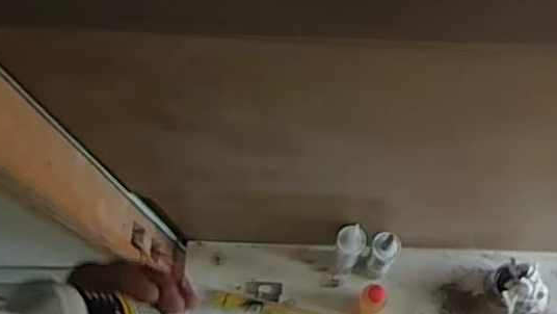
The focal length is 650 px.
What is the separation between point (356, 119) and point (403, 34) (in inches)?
4.03

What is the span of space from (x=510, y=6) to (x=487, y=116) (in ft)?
0.41

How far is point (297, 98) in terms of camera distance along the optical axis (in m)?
0.66

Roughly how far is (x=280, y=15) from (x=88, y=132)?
0.949 feet

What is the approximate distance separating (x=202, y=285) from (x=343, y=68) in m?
0.77

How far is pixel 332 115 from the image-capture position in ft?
2.24

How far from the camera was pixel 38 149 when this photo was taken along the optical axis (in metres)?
0.69

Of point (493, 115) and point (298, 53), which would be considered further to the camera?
point (493, 115)

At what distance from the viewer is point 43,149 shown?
2.299 feet

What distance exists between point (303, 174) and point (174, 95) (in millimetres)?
257

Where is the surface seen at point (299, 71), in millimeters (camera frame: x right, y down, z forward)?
(22, -86, 647)

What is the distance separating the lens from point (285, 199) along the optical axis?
1.09m

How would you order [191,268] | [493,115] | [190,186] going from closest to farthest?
1. [493,115]
2. [190,186]
3. [191,268]

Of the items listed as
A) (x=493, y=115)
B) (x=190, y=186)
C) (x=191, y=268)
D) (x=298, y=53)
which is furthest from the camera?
(x=191, y=268)

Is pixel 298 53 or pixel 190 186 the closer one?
pixel 298 53

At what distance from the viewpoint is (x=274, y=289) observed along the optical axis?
126.8 centimetres

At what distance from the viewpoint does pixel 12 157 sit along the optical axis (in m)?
0.64

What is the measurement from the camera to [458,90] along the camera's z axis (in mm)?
703

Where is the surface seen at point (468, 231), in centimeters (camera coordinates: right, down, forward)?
(31.3, 12.2, 104.9)

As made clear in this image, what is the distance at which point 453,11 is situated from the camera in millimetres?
675

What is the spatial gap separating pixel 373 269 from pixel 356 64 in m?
0.61

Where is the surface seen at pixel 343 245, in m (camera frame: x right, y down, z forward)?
(0.112, 0.150, 1.101)

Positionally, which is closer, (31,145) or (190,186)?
(31,145)
